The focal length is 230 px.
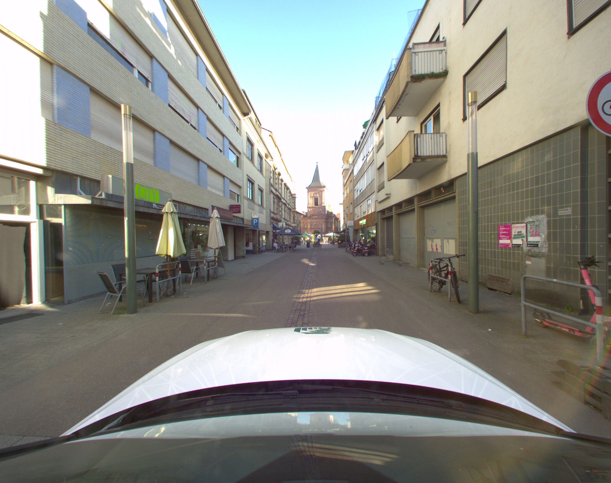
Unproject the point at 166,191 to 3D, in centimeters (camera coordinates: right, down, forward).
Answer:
(-591, -196, 941)

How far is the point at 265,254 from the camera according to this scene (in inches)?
911

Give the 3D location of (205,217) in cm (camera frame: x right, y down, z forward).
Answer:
(-588, -127, 1284)

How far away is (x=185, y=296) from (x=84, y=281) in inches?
103

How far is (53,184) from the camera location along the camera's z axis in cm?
569

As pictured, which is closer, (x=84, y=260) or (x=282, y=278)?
(x=84, y=260)

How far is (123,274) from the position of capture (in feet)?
19.5

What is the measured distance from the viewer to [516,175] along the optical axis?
579 centimetres

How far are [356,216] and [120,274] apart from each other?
26.9 metres

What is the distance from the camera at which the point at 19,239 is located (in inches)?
212

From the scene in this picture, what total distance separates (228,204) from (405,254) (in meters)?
12.3

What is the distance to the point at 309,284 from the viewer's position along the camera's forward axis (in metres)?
8.07

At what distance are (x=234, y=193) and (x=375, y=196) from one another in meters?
11.6

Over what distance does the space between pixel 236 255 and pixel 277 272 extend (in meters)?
9.65

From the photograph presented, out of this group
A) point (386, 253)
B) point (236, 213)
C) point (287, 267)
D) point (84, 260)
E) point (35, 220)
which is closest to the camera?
point (35, 220)

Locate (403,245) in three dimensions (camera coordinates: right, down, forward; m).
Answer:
(6.11, 0.36, 14.95)

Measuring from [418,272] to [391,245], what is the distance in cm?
766

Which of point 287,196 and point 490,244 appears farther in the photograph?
point 287,196

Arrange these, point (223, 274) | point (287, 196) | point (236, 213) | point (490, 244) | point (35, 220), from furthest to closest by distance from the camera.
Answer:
point (287, 196), point (236, 213), point (223, 274), point (490, 244), point (35, 220)

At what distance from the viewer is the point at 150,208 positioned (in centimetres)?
753

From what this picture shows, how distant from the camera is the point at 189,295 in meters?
6.41

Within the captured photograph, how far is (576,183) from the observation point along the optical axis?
14.6 ft

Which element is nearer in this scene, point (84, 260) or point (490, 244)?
point (84, 260)
